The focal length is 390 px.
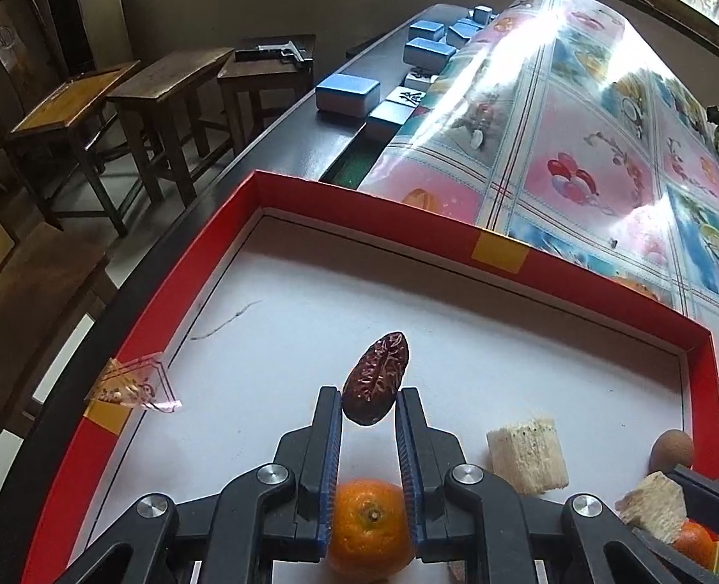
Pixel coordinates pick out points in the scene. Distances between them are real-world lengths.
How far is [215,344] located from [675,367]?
0.796 feet

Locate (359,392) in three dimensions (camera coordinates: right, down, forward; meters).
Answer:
(0.000, 0.030, 0.117)

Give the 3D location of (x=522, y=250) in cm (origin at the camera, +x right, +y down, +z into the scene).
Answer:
(7.4, -1.9, 16.9)

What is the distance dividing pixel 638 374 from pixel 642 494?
0.092 m

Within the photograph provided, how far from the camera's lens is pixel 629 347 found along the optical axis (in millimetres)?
173

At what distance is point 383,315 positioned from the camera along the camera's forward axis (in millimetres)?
174

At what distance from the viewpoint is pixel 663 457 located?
12.7cm

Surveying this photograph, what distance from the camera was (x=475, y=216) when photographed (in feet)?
0.712

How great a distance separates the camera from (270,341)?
162 mm

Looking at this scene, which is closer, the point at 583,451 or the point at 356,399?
the point at 356,399

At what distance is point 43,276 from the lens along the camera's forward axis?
54.3cm

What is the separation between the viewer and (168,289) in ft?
0.470

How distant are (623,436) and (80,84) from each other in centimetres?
160.8

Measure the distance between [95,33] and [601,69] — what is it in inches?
65.95

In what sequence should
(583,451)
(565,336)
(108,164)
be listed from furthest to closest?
(108,164) → (565,336) → (583,451)

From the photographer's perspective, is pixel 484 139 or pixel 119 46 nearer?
pixel 484 139

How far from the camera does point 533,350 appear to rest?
16.9cm

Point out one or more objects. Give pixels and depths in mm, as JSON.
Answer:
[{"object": "wrinkled dark red date", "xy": [376, 379], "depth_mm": 118}, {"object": "glossy fruit-print cloth", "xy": [626, 159], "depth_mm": 266}, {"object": "red-rimmed tray", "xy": [498, 254], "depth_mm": 175}]
